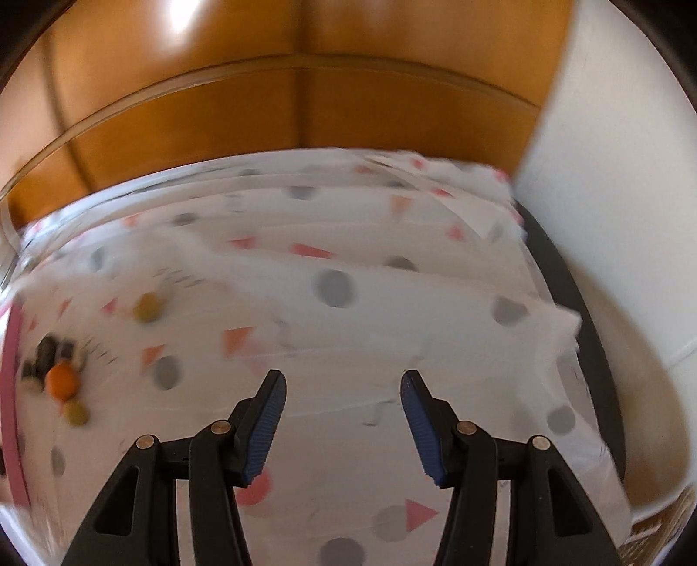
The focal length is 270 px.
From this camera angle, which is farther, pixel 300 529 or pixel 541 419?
pixel 541 419

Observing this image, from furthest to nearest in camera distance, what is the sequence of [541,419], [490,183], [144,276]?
[490,183]
[144,276]
[541,419]

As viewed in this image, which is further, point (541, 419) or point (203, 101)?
point (203, 101)

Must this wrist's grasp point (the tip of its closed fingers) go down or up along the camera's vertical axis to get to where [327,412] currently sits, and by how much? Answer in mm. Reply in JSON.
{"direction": "down", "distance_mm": 40}

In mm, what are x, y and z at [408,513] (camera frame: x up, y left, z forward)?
(-145, -45, 139)

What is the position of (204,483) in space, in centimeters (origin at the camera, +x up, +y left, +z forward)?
(-4.5, 3.5, 4.9)

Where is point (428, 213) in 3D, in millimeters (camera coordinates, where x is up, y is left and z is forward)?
(98, -92, 267)

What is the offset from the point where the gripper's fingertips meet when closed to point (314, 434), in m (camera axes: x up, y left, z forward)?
(-0.053, 0.021, 0.039)

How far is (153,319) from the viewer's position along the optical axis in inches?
8.02

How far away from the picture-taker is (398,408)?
0.18m

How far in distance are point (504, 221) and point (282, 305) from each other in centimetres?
27.3

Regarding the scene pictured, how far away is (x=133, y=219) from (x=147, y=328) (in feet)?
0.45

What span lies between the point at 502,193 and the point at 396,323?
0.741 ft

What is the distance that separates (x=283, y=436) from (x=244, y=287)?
0.13 m

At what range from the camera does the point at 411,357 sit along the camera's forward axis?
7.82 inches

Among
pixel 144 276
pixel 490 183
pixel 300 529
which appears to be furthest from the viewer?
pixel 490 183

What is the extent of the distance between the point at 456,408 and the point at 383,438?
61 mm

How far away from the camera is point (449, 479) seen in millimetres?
60

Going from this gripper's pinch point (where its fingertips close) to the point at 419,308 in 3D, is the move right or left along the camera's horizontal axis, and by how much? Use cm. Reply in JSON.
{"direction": "right", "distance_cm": 5.4}

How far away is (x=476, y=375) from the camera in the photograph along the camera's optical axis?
0.632 feet

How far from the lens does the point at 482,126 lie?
0.985 feet

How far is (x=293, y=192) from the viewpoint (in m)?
0.25

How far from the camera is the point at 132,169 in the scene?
0.904ft

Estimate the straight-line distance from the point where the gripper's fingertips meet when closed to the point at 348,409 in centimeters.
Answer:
6.3

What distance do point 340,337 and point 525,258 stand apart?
0.840 feet

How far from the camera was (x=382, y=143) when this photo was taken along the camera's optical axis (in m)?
0.33

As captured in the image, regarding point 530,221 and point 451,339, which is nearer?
point 451,339
